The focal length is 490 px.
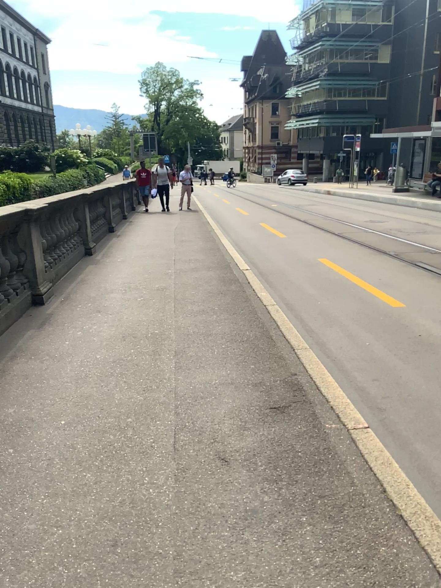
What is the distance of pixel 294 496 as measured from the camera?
2.24 meters

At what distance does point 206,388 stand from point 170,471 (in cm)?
95

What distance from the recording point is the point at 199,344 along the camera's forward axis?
4117 millimetres

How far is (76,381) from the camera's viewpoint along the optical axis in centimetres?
339

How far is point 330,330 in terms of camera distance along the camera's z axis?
4676 mm

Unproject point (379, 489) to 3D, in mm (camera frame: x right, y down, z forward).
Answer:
(753, 953, 2301)

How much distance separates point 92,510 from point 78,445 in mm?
545

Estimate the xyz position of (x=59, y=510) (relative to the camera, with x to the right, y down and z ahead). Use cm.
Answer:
(-70, 98, 214)

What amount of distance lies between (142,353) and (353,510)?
2.18 meters

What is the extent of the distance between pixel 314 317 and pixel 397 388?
1.58m

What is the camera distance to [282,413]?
3002 mm

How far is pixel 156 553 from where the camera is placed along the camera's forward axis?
1.91m

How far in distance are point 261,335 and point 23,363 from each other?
1.99 metres

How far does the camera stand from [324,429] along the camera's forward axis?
2.81 metres

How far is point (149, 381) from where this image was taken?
11.2 ft

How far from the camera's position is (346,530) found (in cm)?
203

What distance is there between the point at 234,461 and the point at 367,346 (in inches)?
87.1

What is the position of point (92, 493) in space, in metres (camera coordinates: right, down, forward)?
(-0.59, 0.95, 2.25)
